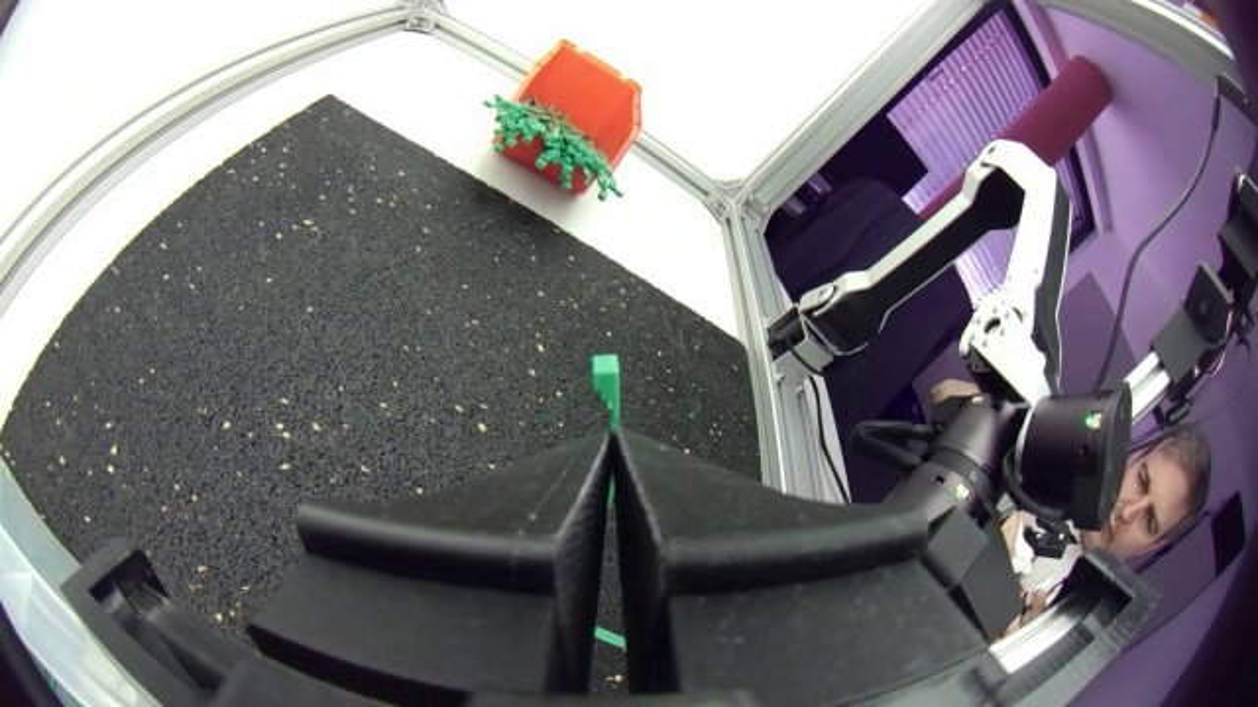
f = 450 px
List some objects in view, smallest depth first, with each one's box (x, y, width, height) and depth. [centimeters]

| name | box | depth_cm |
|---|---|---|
| green plant | [486, 96, 137, 104] | 39.7 |
| red plastic bin | [503, 39, 138, 155] | 61.1 |

